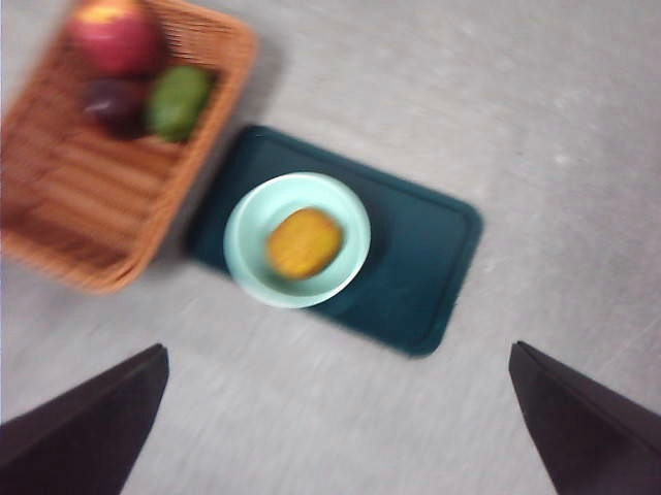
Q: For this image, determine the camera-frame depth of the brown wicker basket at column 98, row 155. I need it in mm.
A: 483 mm
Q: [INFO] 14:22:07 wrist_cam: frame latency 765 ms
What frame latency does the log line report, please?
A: 765 ms
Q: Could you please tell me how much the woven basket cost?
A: I'm sorry, but I can't tell its price from a photo.
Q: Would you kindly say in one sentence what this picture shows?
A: The picture shows a gripper's view of a grey surface with a basket of fruit-like items and a dark tray carrying a pale bowl with an orange-yellow item in it.
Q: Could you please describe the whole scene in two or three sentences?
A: A pale bowl holding an orange-yellow, fruit-like item sits on a dark teal tray on a grey surface. At the upper left, a brown woven basket holds red, dark purple and green fruit-like items. Two dark gripper fingers reach in from the lower corners.
